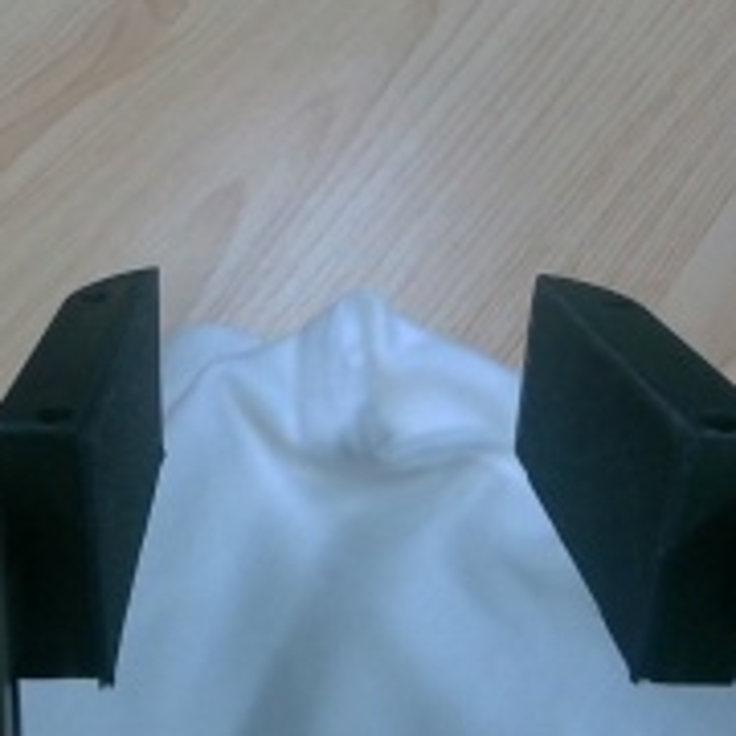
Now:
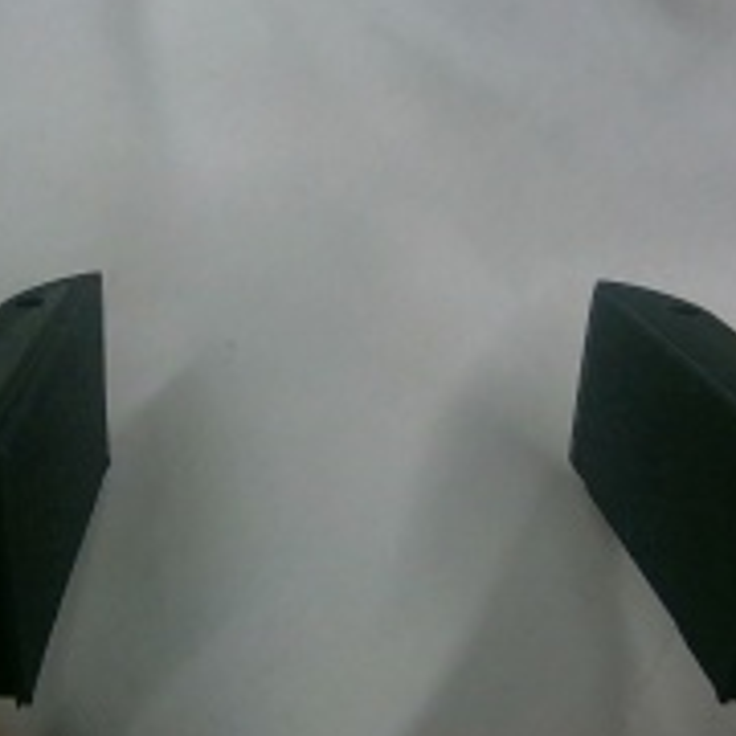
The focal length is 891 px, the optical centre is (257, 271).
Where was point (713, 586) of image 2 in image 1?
on the gripper
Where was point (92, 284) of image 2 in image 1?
on the gripper
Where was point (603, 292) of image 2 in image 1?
on the gripper
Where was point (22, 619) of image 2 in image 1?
on the gripper
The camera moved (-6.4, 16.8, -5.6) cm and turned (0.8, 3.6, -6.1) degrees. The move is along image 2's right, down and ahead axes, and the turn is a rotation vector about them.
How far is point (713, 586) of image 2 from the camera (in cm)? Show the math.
Match in image 1: it moves with the camera, so can't triangulate
Depth ≈ 7.2 cm
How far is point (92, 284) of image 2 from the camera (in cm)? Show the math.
Match in image 1: it moves with the camera, so can't triangulate
Depth ≈ 9.5 cm
